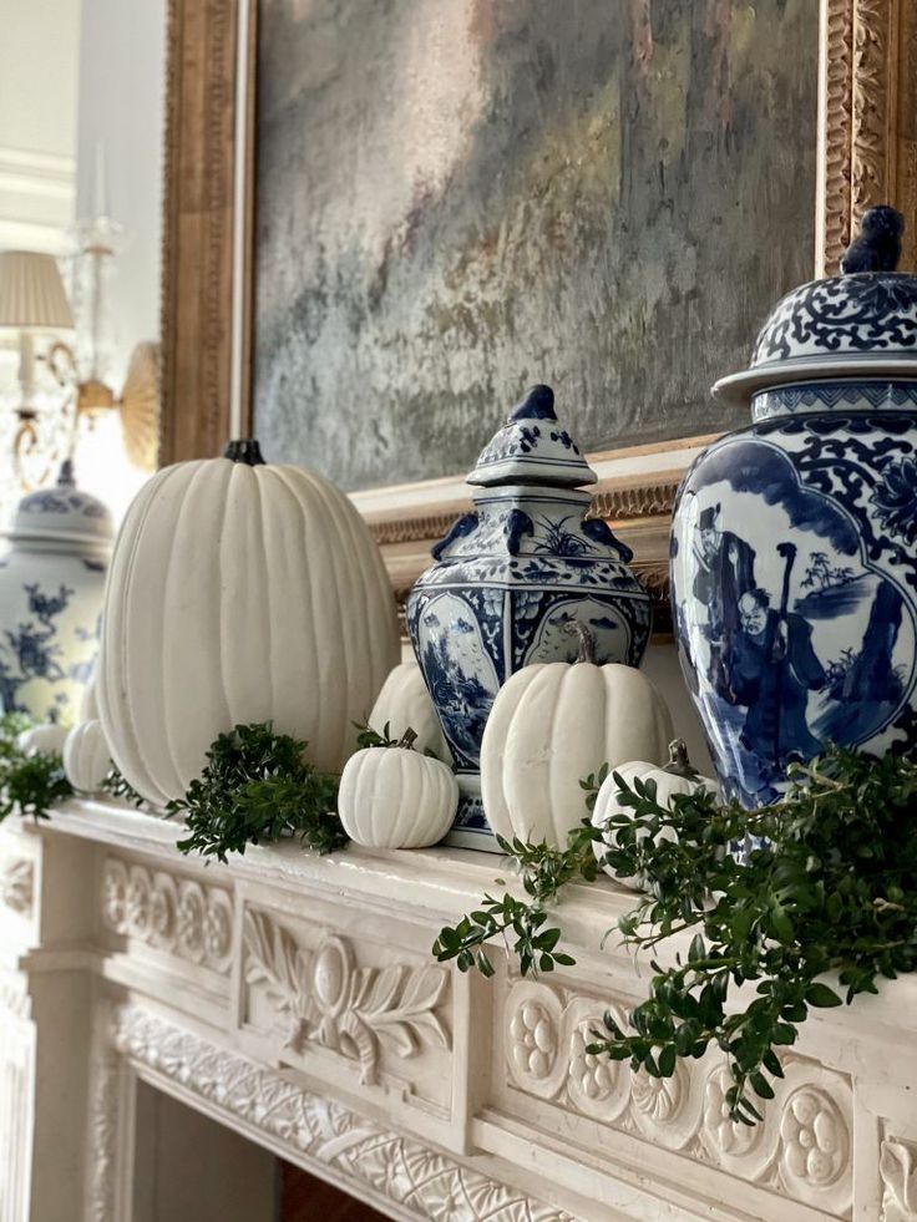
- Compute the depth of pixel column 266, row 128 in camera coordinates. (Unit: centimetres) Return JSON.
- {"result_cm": 254.6}
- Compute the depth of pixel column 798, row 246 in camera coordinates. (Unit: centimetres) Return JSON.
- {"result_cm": 177.6}
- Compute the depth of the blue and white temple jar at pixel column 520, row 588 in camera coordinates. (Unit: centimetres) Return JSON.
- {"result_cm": 167.4}
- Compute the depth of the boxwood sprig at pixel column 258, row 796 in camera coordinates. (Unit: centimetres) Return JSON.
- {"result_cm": 178.6}
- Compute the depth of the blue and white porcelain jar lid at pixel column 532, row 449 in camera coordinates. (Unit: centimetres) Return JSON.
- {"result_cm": 171.4}
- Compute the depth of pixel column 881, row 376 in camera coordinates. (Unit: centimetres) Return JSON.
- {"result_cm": 140.9}
